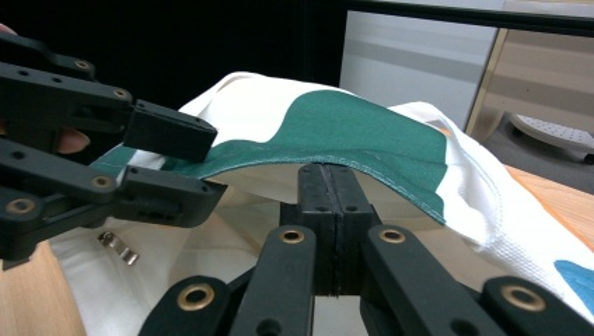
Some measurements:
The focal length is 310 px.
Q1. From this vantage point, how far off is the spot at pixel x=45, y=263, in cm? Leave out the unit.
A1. 30.0

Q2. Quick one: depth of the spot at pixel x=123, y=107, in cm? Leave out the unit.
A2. 14.3

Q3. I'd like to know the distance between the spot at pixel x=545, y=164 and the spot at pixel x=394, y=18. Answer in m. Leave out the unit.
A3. 1.000

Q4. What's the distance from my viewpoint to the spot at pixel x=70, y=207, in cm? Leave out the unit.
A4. 9.7

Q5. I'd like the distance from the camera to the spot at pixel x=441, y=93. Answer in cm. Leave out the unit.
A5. 135.5

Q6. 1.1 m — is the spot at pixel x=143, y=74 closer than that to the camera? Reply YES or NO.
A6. YES.

